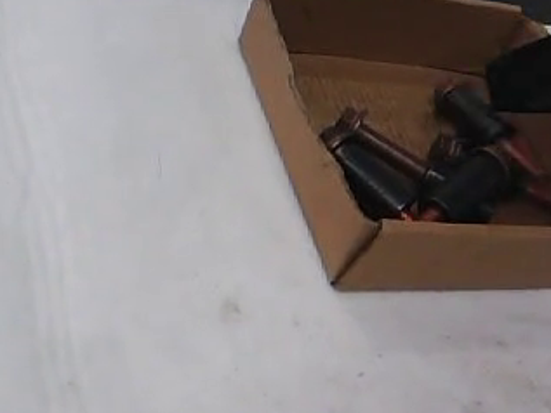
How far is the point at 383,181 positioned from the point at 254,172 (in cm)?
5.3

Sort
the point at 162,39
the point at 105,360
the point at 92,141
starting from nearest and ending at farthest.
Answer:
the point at 105,360 < the point at 92,141 < the point at 162,39

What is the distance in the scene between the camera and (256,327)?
30.1 cm

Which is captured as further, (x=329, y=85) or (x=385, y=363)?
(x=329, y=85)

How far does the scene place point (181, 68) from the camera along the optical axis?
0.384 m

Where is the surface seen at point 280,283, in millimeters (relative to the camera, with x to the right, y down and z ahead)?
(2, 29, 319)

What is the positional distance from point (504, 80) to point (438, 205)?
0.072 metres

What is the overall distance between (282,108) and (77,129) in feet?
0.278

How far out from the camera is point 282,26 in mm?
410

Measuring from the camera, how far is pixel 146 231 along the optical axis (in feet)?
1.025

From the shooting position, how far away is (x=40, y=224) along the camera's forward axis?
29.7 cm

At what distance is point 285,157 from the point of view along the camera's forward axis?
36.0cm

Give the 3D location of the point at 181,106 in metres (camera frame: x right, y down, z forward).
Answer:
(-0.040, -0.042, 0.366)

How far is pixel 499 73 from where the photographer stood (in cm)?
38.2

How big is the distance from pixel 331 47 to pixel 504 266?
0.148m

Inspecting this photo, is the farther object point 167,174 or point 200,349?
point 167,174

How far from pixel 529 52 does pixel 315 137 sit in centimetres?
10.3

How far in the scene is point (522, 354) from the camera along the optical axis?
13.41 inches

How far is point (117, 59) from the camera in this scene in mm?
371

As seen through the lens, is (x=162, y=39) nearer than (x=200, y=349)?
No

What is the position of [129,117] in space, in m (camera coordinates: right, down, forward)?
(-0.059, -0.036, 0.350)

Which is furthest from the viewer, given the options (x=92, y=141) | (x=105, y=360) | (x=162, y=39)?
(x=162, y=39)

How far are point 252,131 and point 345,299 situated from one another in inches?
3.56
